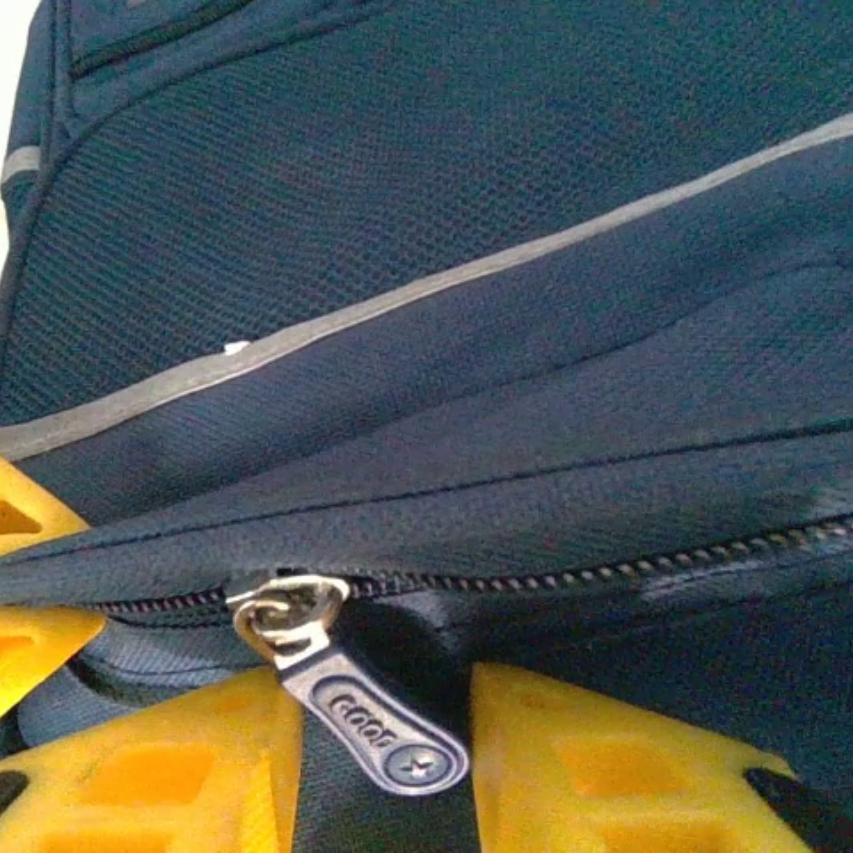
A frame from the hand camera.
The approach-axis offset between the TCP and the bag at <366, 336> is 3.6 centimetres.
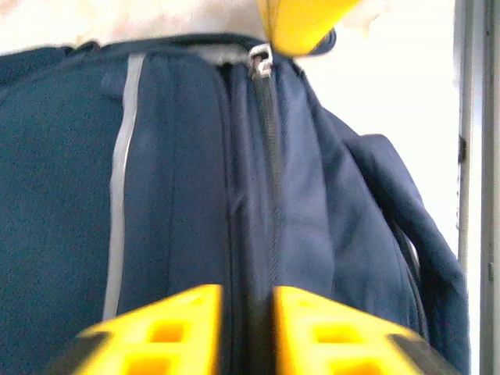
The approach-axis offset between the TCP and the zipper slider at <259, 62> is 6.7 centimetres.
